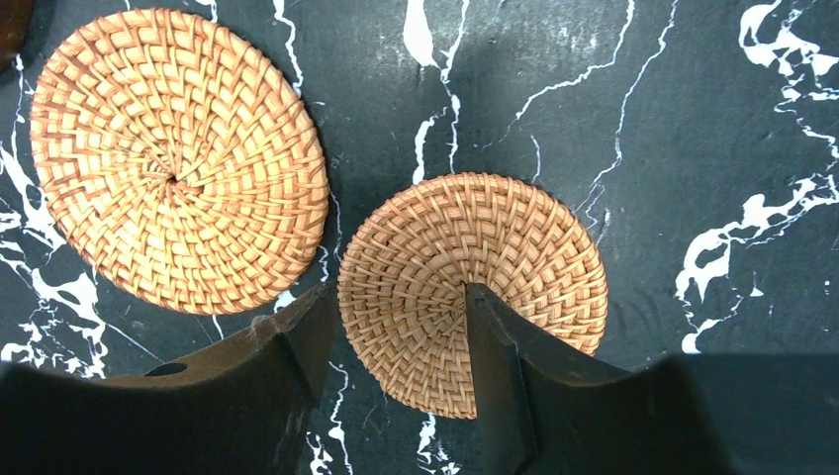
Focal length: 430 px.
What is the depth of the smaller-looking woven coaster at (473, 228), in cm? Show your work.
Real size ≈ 9.3 cm
Edges: (355, 349), (582, 226)
Size in the image = √((582 - 355)² + (349 - 226)²) = 258 px
Distance from the camera = focal length × real size / size in the image = 430 × 9.3 / 258 = 15.5 cm
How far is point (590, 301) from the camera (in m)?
0.148
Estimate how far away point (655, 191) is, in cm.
14.2
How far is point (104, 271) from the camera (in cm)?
16.4
